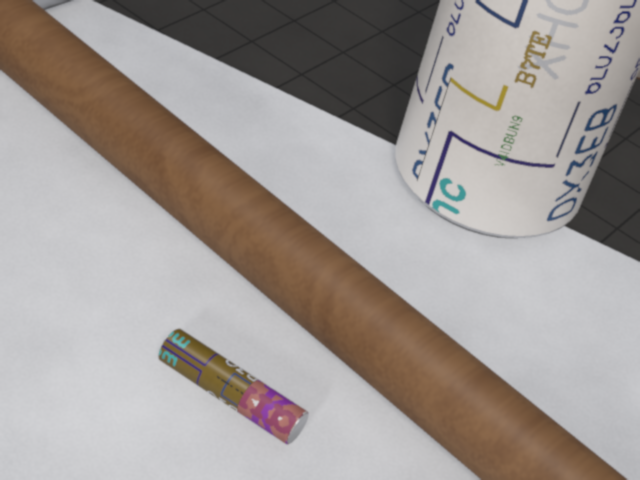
* **closer to camera (the battery located at (x=233, y=386) vs the point at (x=495, y=209)):** battery located at (x=233, y=386)
* **lens-to-point at (x=237, y=177) distance (inches):** 16.1
* **depth at the point at (x=621, y=420) (inches):** 15.9
* **camera depth of the point at (x=381, y=327) (inches):** 14.9
* **d(the battery located at (x=233, y=386), the point at (x=237, y=177)) (inches):** 2.8
* **measured depth of the point at (x=97, y=370) (inches):** 14.8
* **the point at (x=248, y=407)–the point at (x=97, y=370) distance (inches):** 1.7
* **range to the point at (x=71, y=401) (inches):** 14.4
